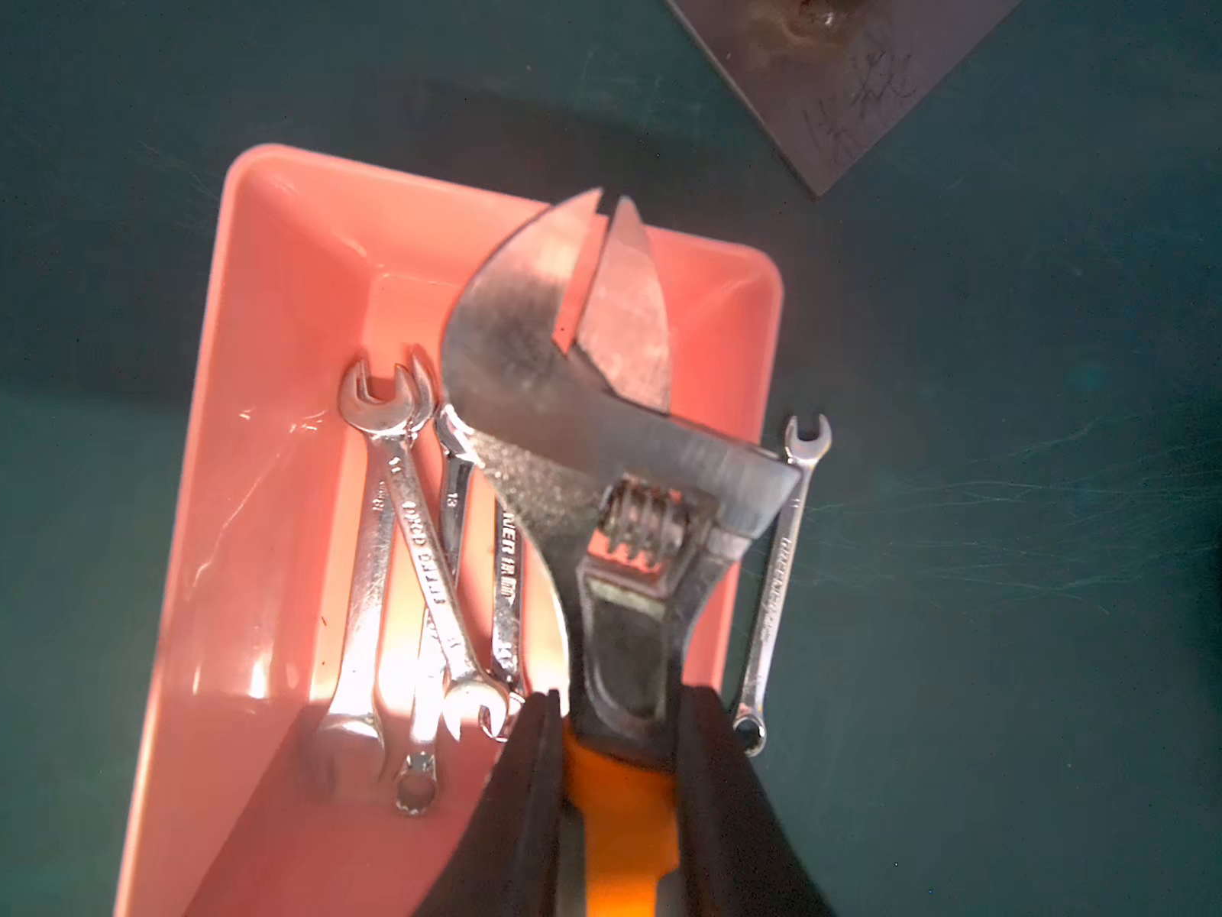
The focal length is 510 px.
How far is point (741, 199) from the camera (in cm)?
23.8
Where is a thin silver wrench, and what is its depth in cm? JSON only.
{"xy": [387, 422], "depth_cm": 21.6}
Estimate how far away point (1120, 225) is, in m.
0.261
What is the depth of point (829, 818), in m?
0.249
